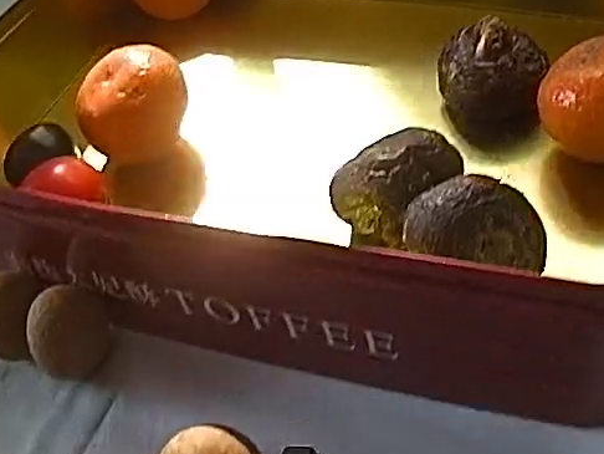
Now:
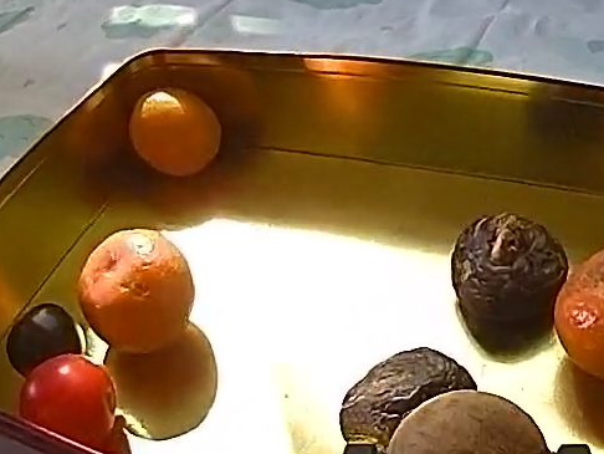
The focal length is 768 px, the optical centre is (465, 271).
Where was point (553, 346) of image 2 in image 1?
[538, 140]
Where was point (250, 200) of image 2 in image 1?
[244, 38]
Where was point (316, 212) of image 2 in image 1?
[307, 41]
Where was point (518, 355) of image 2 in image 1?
[505, 149]
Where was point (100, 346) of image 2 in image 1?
[95, 156]
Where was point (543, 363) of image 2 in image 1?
[529, 157]
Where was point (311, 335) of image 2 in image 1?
[302, 140]
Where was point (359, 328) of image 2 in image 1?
[349, 133]
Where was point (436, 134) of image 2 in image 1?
out of view
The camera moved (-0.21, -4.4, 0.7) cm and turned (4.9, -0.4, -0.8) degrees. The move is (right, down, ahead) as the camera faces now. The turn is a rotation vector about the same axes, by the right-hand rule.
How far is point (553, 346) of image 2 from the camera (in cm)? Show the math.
Match in image 1: (538, 140)
Lens distortion: small
With the camera's turn undone = (538, 140) rotated by (-4.9, 0.4, 0.8) degrees = (544, 208)
Shift in y = 208 − 346 = -138 px
Pixels from centre = 208 − 271 = -63 px
Depth = (focal length × move down − pixels from centre × move ahead) / shift = (768 × (-4.4) − (-63) × 0.7) / (-138) = (-3379.2 − (-44.1)) / (-138) = -3335.1 / (-138) = 24.2 cm
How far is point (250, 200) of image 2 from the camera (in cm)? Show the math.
Match in image 1: (244, 38)
Lens distortion: too large to triangulate
Depth by eye ≈ 29.8 cm
